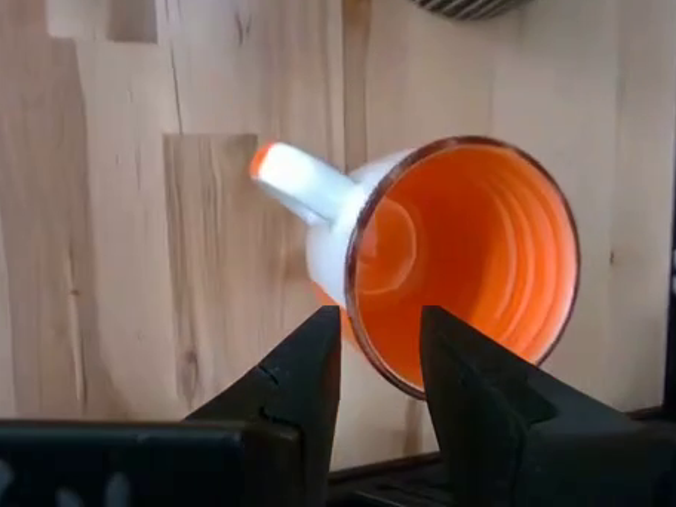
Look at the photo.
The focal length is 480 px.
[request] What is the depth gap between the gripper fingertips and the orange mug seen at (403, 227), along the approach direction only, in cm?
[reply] 13.0
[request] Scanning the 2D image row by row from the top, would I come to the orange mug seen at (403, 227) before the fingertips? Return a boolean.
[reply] True
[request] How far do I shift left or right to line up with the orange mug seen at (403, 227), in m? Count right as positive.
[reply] 0.019
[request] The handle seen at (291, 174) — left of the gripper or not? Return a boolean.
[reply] True
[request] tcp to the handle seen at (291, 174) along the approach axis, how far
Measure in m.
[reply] 0.058
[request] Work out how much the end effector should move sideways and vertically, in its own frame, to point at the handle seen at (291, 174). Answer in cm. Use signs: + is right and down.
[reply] -2.7, -2.4
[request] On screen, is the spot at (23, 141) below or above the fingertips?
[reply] Above
